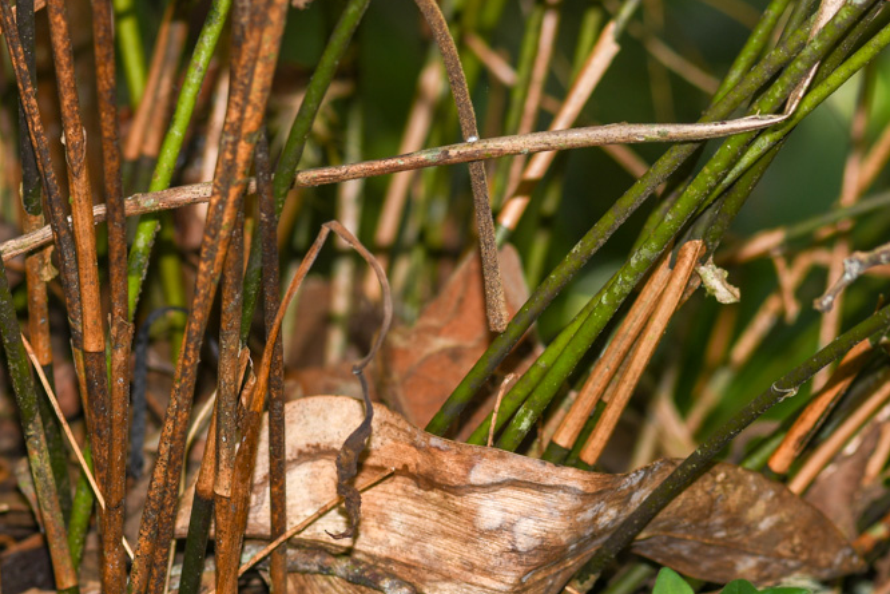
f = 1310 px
**How far from the brown plant debris at (492, 555) is the rust-colored stalk at (110, 182)? Round it. Write numbers in words.**
ten centimetres

